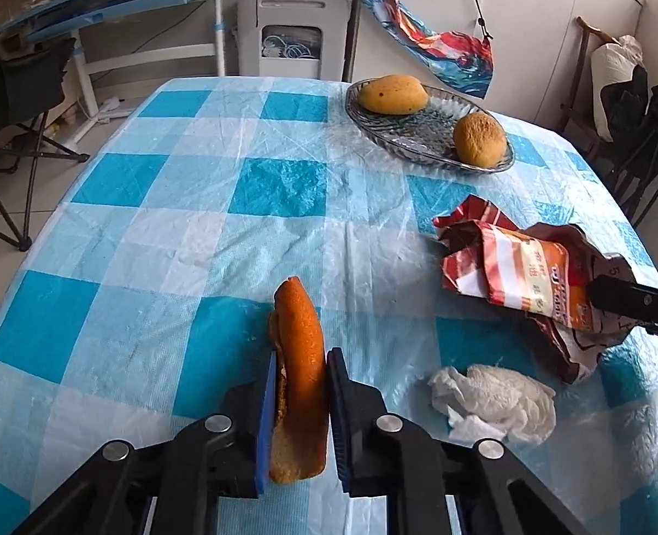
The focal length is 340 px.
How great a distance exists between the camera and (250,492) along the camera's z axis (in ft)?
0.199

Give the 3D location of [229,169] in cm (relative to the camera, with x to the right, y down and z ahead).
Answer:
(-6.2, -6.3, 20.1)

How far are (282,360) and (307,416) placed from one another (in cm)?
2.2

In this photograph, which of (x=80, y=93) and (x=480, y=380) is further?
(x=80, y=93)

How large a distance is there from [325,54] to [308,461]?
1153mm

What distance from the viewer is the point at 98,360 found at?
0.113 meters

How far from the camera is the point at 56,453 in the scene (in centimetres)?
8.4

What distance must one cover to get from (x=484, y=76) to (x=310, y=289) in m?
1.177

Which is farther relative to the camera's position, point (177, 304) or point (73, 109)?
point (73, 109)

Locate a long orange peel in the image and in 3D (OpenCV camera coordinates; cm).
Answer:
(295, 313), at (-1.2, 1.6, 12.0)

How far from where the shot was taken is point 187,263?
0.152m

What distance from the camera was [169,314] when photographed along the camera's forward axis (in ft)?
0.438

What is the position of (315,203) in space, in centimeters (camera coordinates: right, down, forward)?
(-0.7, -3.6, 18.9)

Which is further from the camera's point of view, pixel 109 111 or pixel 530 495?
pixel 109 111

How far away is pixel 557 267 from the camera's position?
0.128m

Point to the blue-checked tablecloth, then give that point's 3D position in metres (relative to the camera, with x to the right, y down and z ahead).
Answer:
(169, 225), at (-0.085, -0.023, 0.166)

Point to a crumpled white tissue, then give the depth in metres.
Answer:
(492, 400), 0.109 metres

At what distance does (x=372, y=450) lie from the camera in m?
0.071

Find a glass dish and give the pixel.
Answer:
(415,138)

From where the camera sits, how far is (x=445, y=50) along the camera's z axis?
2.899ft

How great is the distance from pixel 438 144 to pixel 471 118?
36 millimetres
